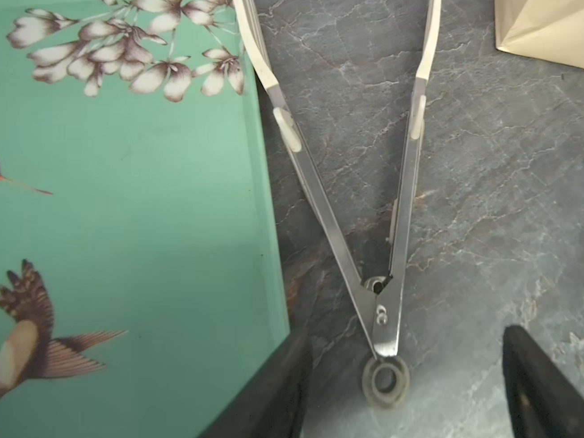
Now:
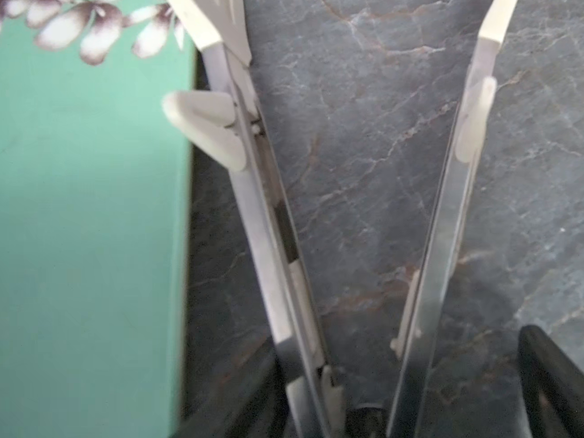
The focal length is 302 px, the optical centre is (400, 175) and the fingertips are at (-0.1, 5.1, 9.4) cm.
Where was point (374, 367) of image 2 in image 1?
[379, 257]
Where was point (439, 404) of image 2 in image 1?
[418, 271]
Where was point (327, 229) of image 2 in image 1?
[342, 188]
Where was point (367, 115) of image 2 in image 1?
[358, 122]
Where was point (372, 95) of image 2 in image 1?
[359, 110]
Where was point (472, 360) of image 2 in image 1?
[433, 247]
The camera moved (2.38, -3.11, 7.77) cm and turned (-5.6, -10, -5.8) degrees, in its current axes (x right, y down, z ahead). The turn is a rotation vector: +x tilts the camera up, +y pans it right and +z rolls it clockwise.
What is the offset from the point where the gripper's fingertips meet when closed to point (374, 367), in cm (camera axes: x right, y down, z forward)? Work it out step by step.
In image 1: (379, 257)
Lens distortion: small
With the camera's turn undone = (379, 257) rotated by (5.6, 10, 5.8) degrees = (425, 226)
Disparity in y = 226 − 367 = -141 px
Pixels from centre = 226 − 175 = 51 px
Depth = (focal length × move down − pixels from centre × move ahead) ÷ disparity = (302 × (-3.11) − 51 × 7.77) ÷ (-141) = (-939.22 − 396.27) ÷ (-141) = -1335.49 ÷ (-141) = 9.5 cm
Right of the camera ≈ -0.8 cm
Down from the camera ≈ 5.6 cm
From the fingertips = (right, down, depth) − fingertips = (-0.8, 5.6, 9.5) − (-0.1, 5.1, 9.4) = (-0.7, 0.5, 0.1) cm
Between the fingers? yes
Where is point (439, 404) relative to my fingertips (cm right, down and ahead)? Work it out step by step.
In image 1: (418, 271)
Lens distortion: small
With the camera's turn undone = (418, 271) rotated by (5.6, 10, 5.8) degrees = (462, 245)
Disparity in y = 245 − 404 = -159 px
Pixels from centre = 245 − 175 = 70 px
Depth = (focal length × move down − pixels from centre × move ahead) ÷ disparity = (302 × (-3.11) − 70 × 7.77) ÷ (-159) = (-939.22 − 543.9) ÷ (-159) = -1483.12 ÷ (-159) = 9.3 cm
Right of the camera ≈ 1.2 cm
Down from the camera ≈ 6.6 cm
From the fingertips = (right, down, depth) − fingertips = (1.2, 6.6, 9.3) − (-0.1, 5.1, 9.4) = (1.3, 1.5, -0.1) cm
Between the fingers? maybe
